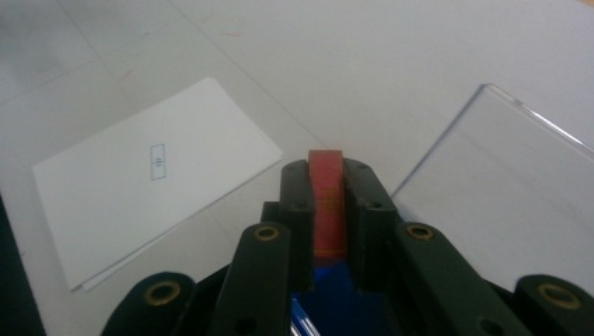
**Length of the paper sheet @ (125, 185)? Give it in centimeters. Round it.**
15 centimeters.

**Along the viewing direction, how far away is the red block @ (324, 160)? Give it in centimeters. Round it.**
11 centimeters.

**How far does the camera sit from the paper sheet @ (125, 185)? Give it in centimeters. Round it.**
21 centimeters.

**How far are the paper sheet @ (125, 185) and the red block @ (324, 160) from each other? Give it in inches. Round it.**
7 inches.

